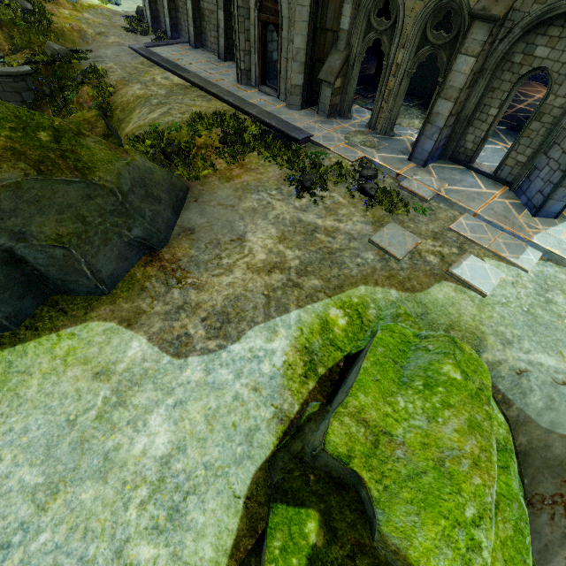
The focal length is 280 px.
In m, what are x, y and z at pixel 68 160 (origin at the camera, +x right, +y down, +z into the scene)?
(-4.52, -2.58, 5.96)

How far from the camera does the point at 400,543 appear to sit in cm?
293

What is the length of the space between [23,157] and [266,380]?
6.34m

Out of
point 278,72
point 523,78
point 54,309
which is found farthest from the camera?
point 278,72

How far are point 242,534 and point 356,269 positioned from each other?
568 cm

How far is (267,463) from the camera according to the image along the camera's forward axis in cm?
464

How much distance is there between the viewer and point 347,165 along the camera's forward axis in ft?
31.2

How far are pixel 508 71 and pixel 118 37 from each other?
23004 millimetres

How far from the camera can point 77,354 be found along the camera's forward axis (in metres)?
5.49

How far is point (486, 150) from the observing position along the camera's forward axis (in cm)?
1102

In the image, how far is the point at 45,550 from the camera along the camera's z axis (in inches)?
148

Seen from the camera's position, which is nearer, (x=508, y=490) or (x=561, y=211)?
(x=508, y=490)

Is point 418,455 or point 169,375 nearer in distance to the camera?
point 418,455

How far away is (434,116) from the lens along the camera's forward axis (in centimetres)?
905

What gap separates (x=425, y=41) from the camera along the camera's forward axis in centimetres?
906

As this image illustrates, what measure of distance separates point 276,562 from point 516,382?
17.7 feet

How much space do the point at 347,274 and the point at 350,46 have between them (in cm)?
939

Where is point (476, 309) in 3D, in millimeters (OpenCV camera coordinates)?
(4388, 592, 6426)

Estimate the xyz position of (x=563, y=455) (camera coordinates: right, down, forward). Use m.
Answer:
(5.15, 3.16, 5.20)

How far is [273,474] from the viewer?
14.4 ft

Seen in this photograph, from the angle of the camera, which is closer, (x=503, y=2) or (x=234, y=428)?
(x=234, y=428)

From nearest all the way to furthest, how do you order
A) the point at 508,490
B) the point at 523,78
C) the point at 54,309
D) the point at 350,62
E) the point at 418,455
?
the point at 418,455 → the point at 508,490 → the point at 54,309 → the point at 523,78 → the point at 350,62

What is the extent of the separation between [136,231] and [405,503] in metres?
7.05
